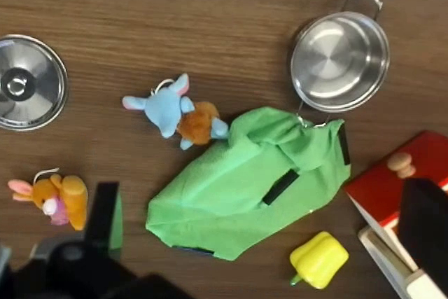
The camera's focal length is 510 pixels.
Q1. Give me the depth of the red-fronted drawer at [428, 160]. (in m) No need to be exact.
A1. 0.55

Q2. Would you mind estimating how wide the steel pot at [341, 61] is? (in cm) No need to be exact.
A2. 10

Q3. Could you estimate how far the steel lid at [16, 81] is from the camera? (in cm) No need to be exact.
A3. 51

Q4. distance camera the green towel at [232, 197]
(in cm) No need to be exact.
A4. 57

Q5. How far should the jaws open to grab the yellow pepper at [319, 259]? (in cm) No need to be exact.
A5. 7

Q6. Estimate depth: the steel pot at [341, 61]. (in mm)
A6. 530

